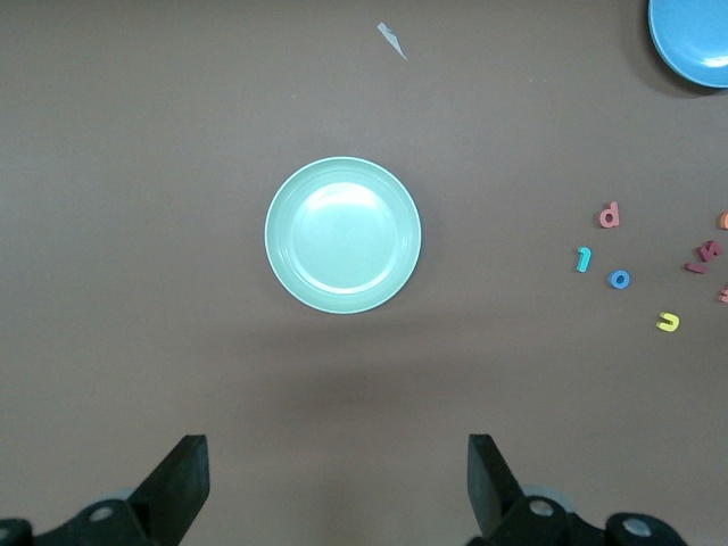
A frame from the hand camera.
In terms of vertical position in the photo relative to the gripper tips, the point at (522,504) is further down.
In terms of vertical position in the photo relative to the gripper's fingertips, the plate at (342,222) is further up.
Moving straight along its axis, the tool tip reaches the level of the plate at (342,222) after 17 inches.
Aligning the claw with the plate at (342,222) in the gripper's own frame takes 1 inch left and 4 inches up.
